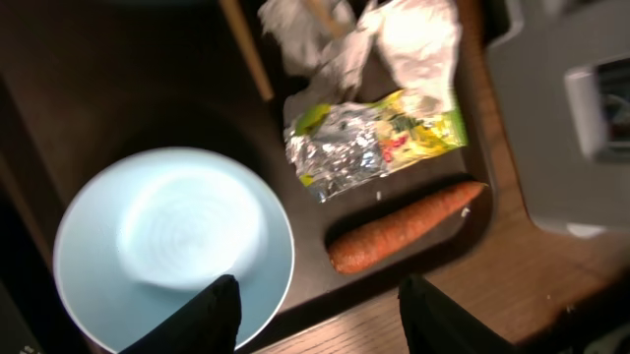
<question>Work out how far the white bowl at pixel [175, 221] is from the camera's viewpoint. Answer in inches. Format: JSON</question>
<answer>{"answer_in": 8.2}</answer>
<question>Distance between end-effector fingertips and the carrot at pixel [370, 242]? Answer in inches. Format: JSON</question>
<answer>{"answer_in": 4.9}</answer>
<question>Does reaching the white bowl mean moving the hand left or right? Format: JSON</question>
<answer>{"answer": "left"}</answer>
